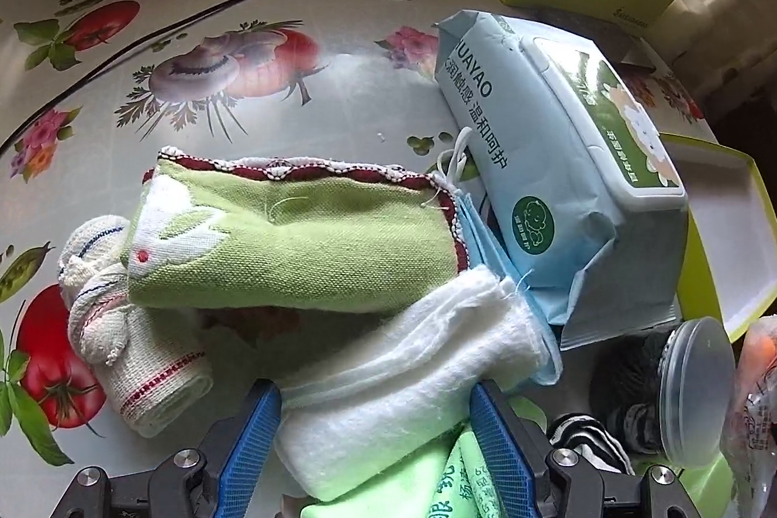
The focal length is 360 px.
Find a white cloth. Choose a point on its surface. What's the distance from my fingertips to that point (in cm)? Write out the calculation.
Where the fingertips would meet: at (371, 388), depth ≈ 13.1 cm
White cloth: at (369, 404), depth ≈ 11.1 cm
Forward = object depth - fingertip depth = 11.1 - 13.1 = -2.0 cm
Right of the fingertips ≈ -0.1 cm
Down from the fingertips ≈ 0.0 cm
Total distance = √(forward² + right² + down²) = √((-2.0)² + (-0.1)² + 0.0²) = 2.0 cm
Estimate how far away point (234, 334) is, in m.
0.136
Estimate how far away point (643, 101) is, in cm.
23.7
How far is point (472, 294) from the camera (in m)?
0.109
